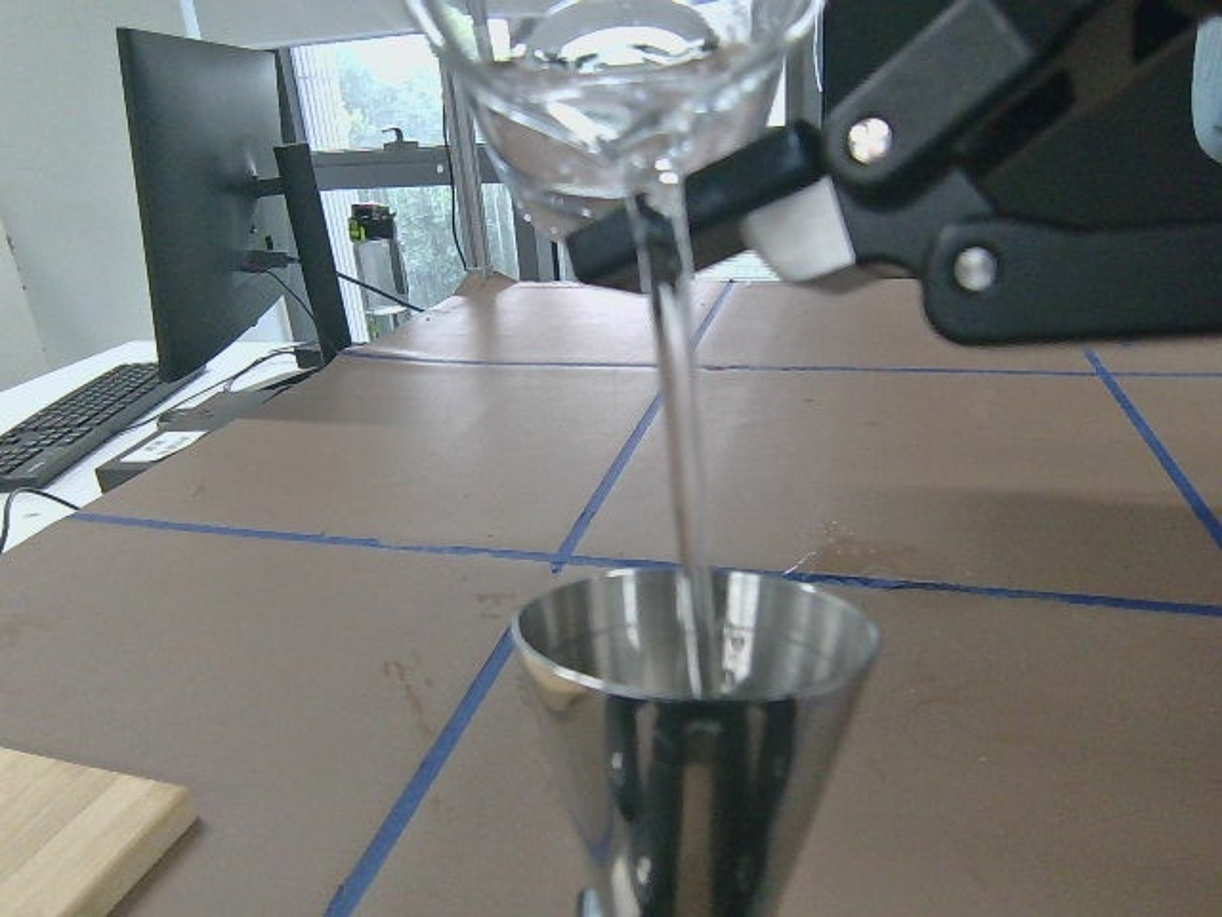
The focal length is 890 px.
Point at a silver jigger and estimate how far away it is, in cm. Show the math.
Pixel: (690, 791)
Edge pixels: (545, 744), (837, 744)
Size in pixels = 837 − 545 = 292 px
Actual size ≈ 5.1 cm
Distance from the camera = focal length × actual size ÷ size in pixels = 890 × 5.1 ÷ 292 = 15.5 cm
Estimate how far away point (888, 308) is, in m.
1.082
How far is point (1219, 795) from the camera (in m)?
0.359
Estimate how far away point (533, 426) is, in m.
0.793
